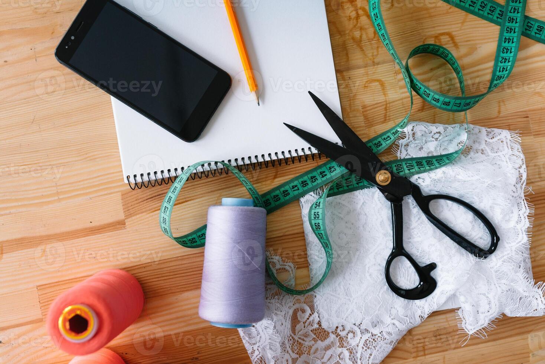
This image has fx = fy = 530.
Give an estimate of the overall length of the tailor scissors. Give it in centimetres. Return JSON.
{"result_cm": 21.3}

Width of the black spiral binding please. Give it in centimetres. Return JSON.
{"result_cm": 1.3}

I'm curious how wide the black scissor handle located at (400, 251) is. Give it in centimetres. Return JSON.
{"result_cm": 4.7}

In the real world which is larger: the black scissor handle located at (400, 251) or the black spiral binding? Return JSON.
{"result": "black spiral binding"}

the purple thread spool located at (234, 265), width
Give it in centimetres. Return JSON.
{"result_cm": 5.2}

Please work out how wide the orange thread spool located at (95, 311) is. Give it in centimetres. Return JSON.
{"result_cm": 5.2}

From the tailor scissors located at (395, 199), how far is the black scissor handle located at (400, 251), in centimetres? Return JSON.
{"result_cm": 4.9}

